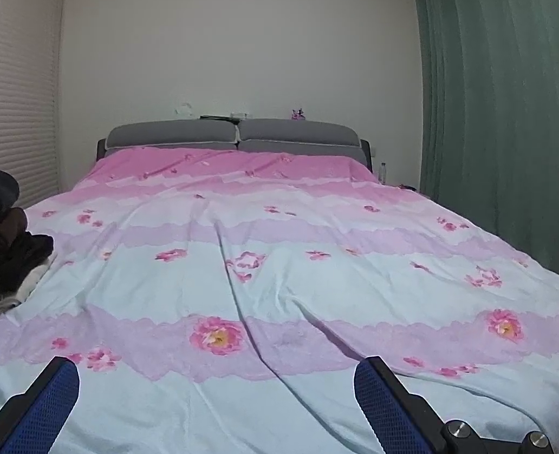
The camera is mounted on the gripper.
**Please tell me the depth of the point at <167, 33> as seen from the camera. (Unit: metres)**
Depth: 2.139 m.

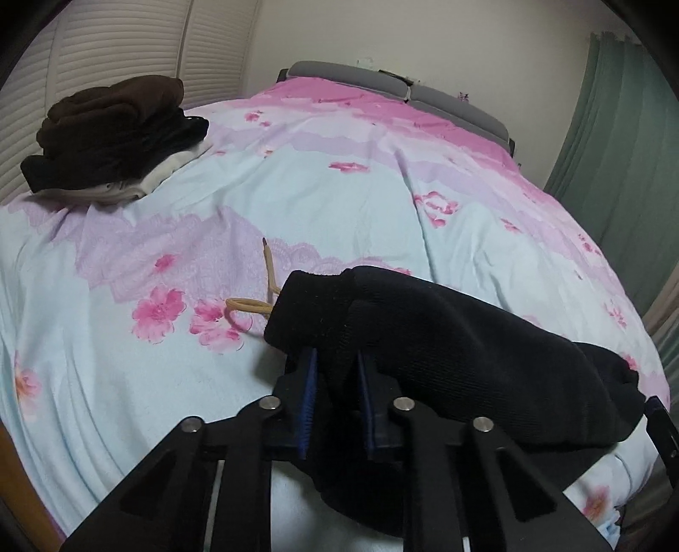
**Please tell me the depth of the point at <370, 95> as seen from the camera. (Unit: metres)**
Depth: 1.231 m.

